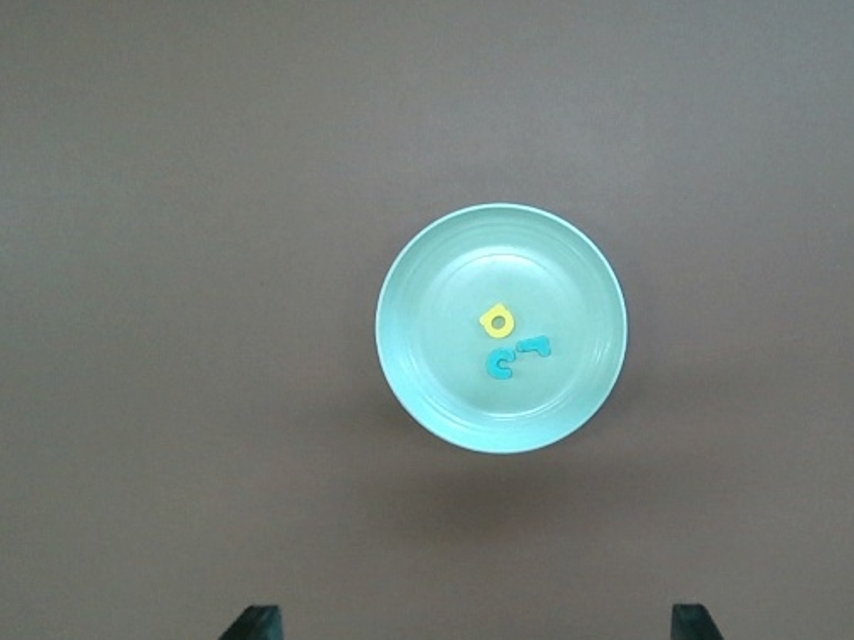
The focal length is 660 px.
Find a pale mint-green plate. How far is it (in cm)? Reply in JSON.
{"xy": [487, 256], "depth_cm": 52.7}
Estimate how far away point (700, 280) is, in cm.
53.4
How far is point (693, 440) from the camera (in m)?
0.556
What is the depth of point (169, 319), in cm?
54.6
